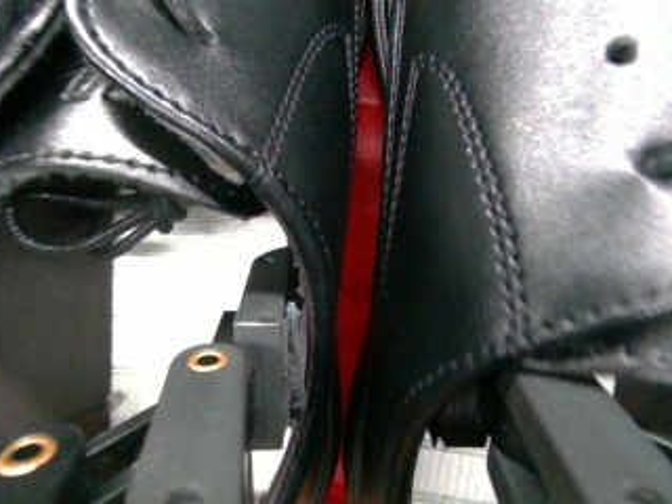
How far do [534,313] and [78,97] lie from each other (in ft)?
0.32

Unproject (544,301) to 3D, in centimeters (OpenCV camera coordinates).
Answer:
(3.8, 0.9, 8.6)

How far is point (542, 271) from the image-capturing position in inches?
3.45

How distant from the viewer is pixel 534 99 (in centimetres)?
9.6

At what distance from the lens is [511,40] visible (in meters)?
0.10

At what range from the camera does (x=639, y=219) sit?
0.276 feet

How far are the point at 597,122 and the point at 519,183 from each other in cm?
1.9

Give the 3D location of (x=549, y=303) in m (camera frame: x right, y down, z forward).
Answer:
(0.039, 0.009, 0.086)

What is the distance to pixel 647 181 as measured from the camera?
8.5cm

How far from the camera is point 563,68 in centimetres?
9.6

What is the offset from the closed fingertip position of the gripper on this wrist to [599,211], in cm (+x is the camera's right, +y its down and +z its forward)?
(4.6, -1.4, -2.6)

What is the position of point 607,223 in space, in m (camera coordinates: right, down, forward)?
(0.050, -0.005, 0.086)

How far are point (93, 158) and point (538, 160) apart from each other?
0.09 meters

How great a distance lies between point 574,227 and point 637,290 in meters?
0.01

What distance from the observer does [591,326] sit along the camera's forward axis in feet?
0.27

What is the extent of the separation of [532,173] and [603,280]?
0.02m

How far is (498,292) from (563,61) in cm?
5.0

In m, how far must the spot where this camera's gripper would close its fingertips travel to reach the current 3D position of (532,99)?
0.06

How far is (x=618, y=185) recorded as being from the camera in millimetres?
87

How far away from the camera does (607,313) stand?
0.266 ft
